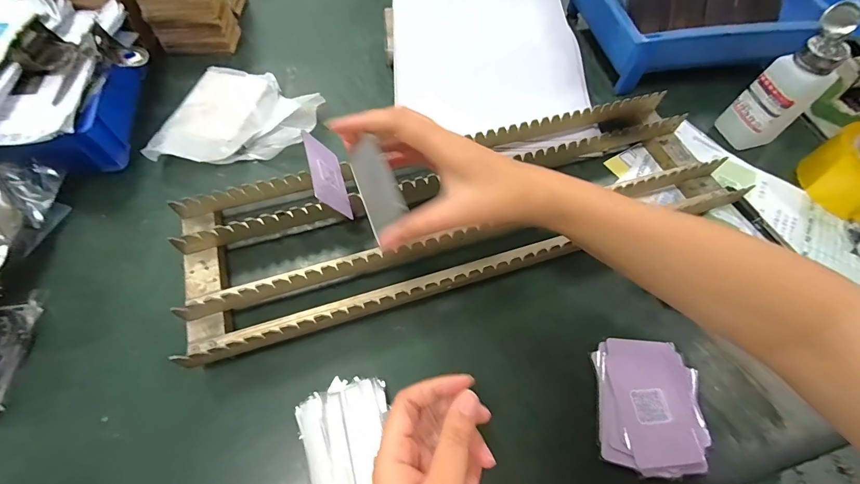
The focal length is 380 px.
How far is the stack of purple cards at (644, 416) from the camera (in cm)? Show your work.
Edge pixels: (649, 340), (649, 477)
Real size ~ 11.6 cm
Apparent size = 477 - 340 = 137 px
Distance from the camera = focal length * real size / apparent size = 380 * 11.6 / 137 = 32.2 cm
